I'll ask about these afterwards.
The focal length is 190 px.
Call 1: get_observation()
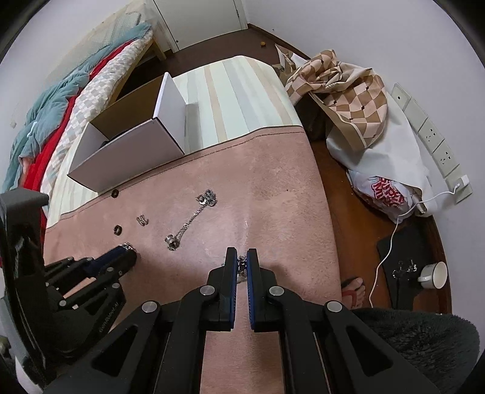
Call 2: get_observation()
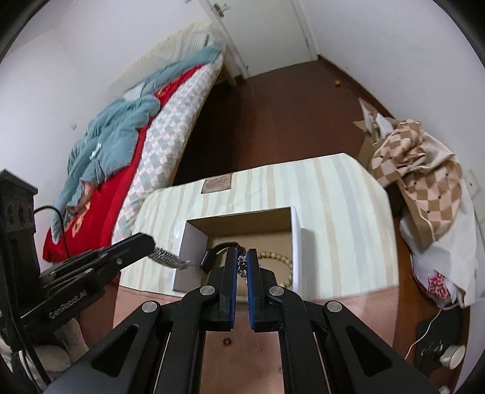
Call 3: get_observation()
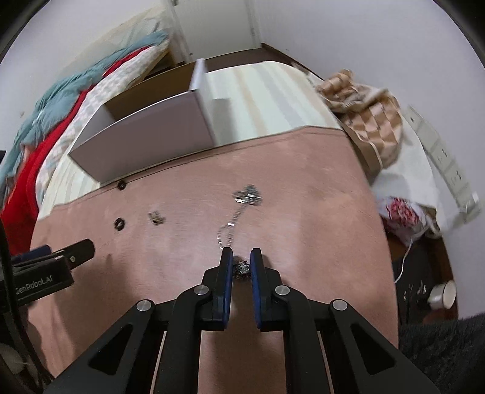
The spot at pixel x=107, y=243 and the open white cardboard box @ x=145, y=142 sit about 12 centimeters from each other.
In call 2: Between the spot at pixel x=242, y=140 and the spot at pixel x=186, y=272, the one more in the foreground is the spot at pixel x=186, y=272.
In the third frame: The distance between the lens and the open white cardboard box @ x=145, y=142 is 17 centimeters.
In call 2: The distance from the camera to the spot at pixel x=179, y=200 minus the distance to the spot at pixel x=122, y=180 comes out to -12 centimeters.
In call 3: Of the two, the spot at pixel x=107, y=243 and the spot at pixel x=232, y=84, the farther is the spot at pixel x=232, y=84.
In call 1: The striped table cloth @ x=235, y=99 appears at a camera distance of 25 centimeters.
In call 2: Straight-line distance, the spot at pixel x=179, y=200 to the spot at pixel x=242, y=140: 90 centimeters.
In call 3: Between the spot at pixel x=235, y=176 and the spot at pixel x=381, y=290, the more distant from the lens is the spot at pixel x=235, y=176.
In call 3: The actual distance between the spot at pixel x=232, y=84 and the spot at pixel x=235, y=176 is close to 20 centimeters.
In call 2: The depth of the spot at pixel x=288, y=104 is 129 centimeters.
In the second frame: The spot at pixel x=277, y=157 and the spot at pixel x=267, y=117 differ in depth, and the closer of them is the spot at pixel x=277, y=157.
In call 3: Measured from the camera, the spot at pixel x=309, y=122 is 20 centimeters away.
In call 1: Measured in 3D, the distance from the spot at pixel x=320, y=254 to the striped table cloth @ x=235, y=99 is 24 centimeters.
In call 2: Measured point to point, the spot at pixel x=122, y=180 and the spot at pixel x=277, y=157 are 80 centimeters apart.
